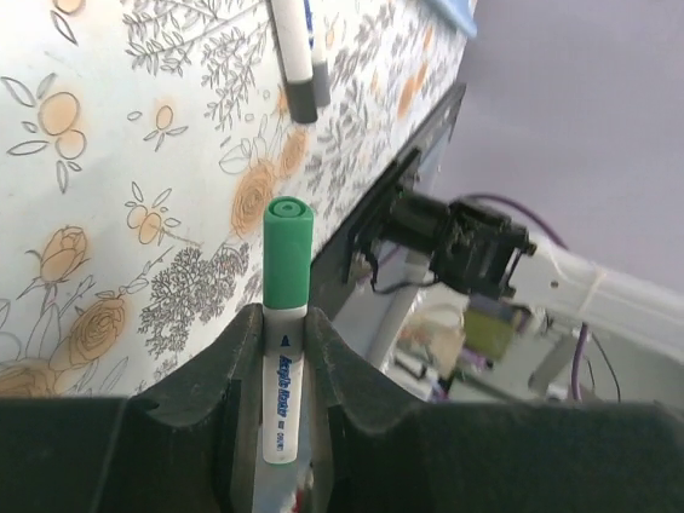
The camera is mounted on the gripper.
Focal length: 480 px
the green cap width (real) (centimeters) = 1.2
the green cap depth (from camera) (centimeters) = 11.6
